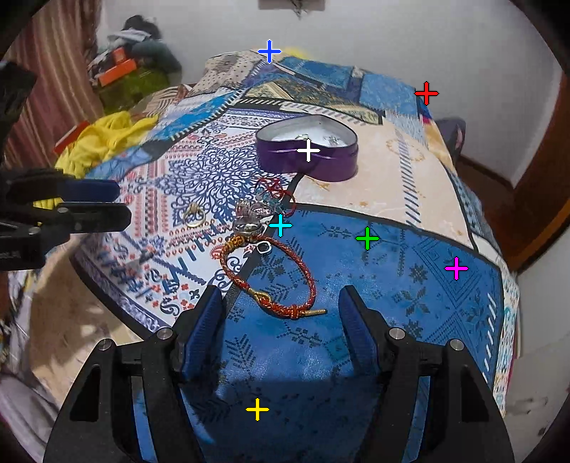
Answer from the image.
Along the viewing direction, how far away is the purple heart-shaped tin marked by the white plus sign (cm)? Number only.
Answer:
18.0
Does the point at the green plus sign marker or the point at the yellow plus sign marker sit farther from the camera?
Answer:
point at the green plus sign marker
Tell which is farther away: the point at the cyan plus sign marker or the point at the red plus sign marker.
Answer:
point at the red plus sign marker
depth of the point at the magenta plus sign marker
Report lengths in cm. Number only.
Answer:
11.6
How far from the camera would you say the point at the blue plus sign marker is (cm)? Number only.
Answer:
59.8
